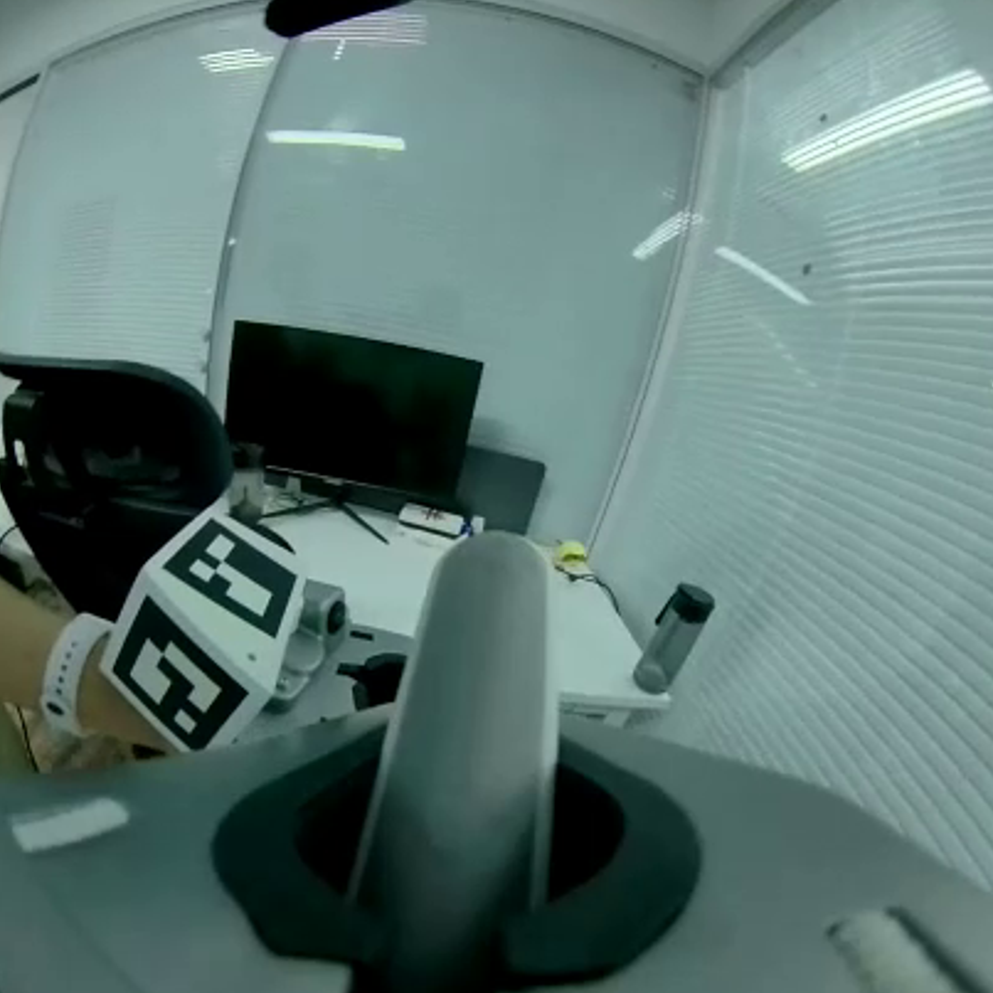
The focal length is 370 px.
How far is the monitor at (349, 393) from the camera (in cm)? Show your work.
True span ≈ 32.8 cm
Endpoints: (333, 479), (360, 339)
Span in the image = √((360 − 333)² + (479 − 339)²) = 143 px
Distance = focal length × true span / span in the image = 370 × 32.8 / 143 = 84.9 cm
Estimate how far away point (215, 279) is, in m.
0.83
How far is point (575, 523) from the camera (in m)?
1.11
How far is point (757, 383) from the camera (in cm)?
59.2
